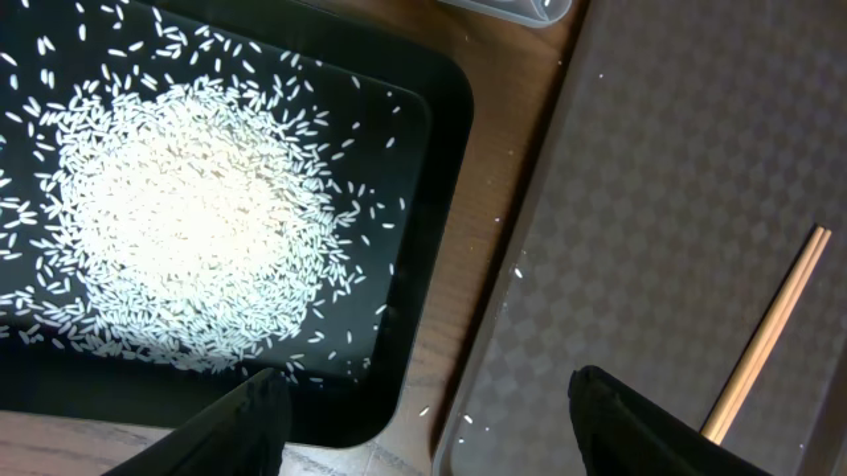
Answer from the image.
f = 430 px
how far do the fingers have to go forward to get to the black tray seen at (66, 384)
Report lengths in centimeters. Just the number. 7.4
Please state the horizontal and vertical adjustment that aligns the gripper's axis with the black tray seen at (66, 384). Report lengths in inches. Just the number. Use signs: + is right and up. (-6.5, -2.9)
